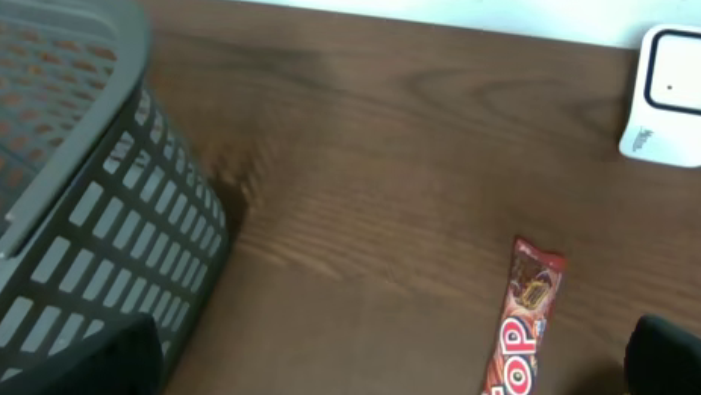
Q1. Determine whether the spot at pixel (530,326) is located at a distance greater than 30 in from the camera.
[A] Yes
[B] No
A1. [B]

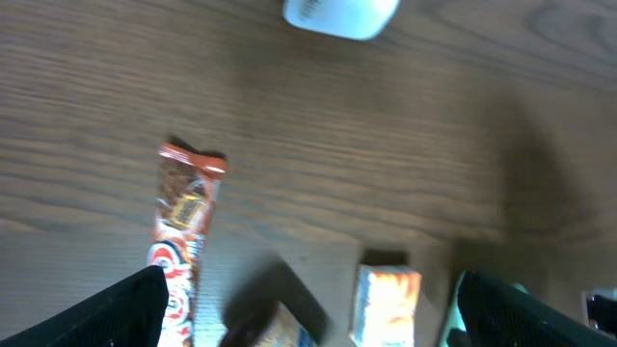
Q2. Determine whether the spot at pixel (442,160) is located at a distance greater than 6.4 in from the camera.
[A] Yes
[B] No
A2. [A]

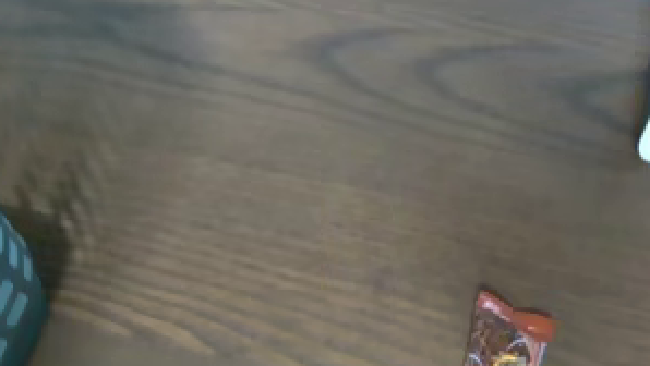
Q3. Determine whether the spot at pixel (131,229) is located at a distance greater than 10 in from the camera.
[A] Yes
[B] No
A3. [A]

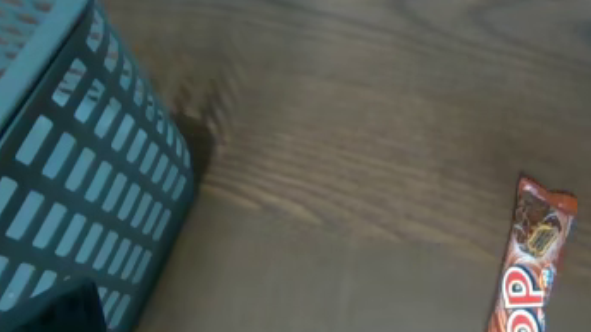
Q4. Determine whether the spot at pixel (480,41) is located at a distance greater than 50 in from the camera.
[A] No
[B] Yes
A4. [A]

